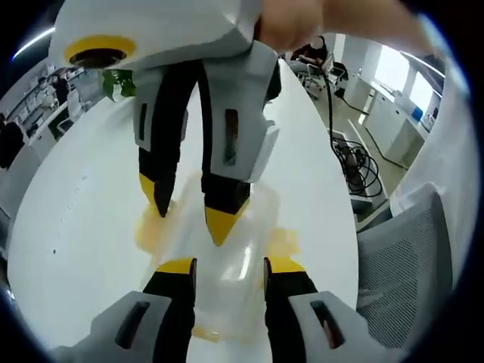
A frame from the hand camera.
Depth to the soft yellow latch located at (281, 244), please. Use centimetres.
Approximately 21.2 centimetres
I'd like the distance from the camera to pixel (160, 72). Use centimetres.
Approximately 6.9 centimetres
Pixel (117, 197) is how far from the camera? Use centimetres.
Approximately 24.6 centimetres
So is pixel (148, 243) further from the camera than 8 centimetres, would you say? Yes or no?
Yes
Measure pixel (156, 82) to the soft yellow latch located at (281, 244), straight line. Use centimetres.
Approximately 23.1 centimetres
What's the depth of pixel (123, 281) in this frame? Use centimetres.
Approximately 16.0 centimetres
